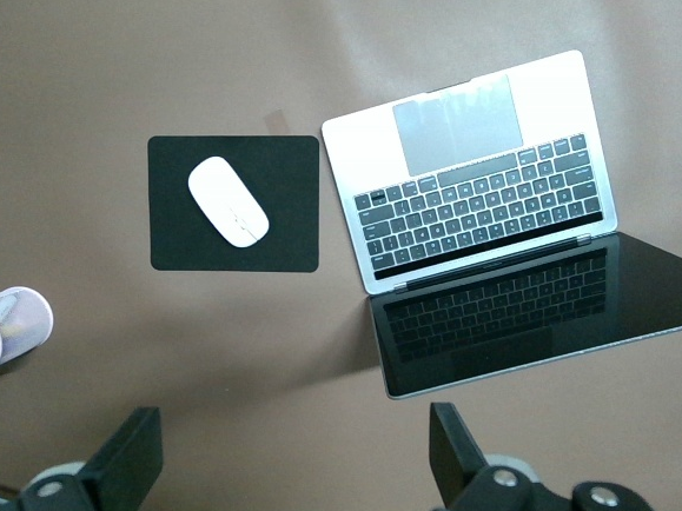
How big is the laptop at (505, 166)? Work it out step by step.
Real size ≈ 30.1 cm
Edges: (343, 211), (600, 141)
Size in the image = √((600 − 343)² + (211 − 141)²) = 266 px
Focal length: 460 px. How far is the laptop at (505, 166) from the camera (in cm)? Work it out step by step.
Distance = focal length × real size ÷ size in the image = 460 × 30.1 ÷ 266 = 52.1 cm
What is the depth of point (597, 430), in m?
0.554
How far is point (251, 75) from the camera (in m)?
0.529
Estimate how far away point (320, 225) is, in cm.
54.4
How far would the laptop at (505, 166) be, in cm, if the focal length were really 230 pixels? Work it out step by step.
Distance = focal length × real size ÷ size in the image = 230 × 30.1 ÷ 266 = 26.0 cm
